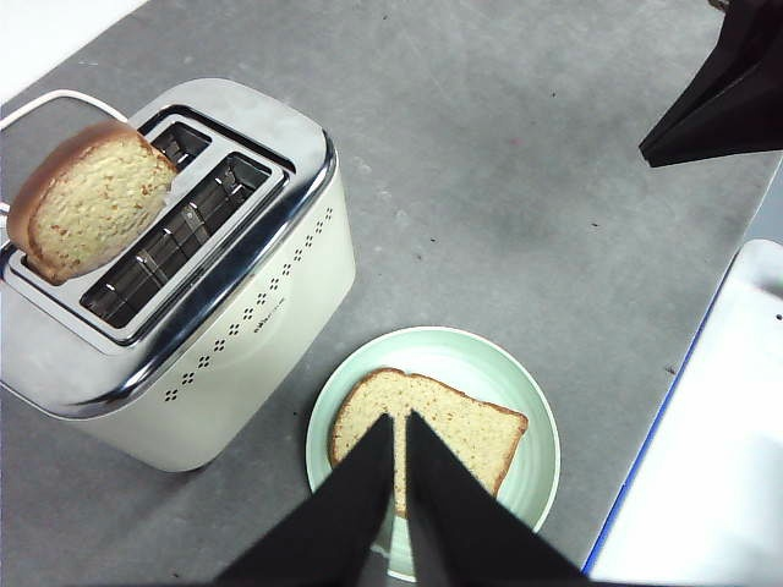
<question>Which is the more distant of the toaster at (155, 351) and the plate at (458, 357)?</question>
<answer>The plate</answer>
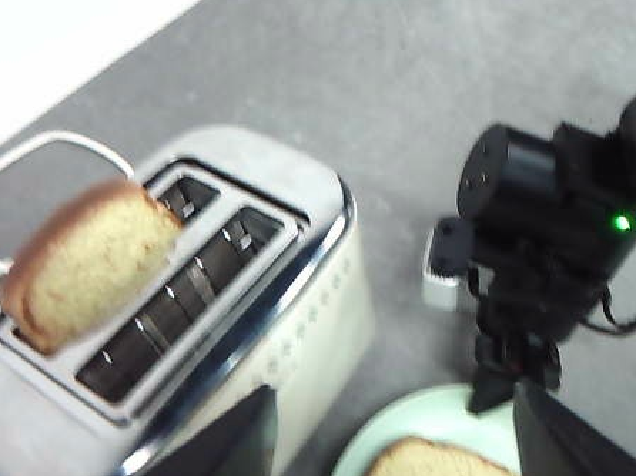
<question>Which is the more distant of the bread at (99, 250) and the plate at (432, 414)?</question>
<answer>The plate</answer>
